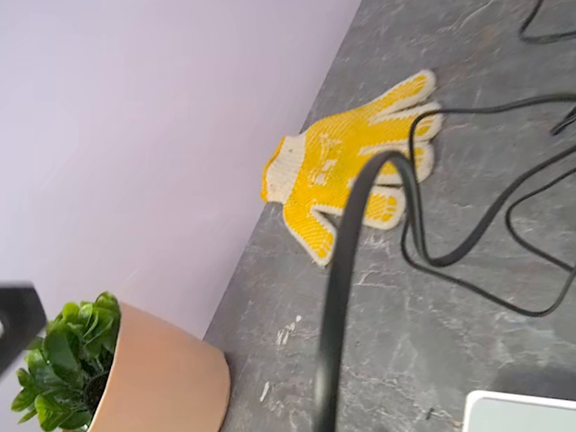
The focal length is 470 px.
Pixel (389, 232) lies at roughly thirty-six centimetres from the camera.
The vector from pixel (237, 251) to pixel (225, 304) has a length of eight centimetres.
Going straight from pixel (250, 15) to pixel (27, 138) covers twenty-six centimetres.
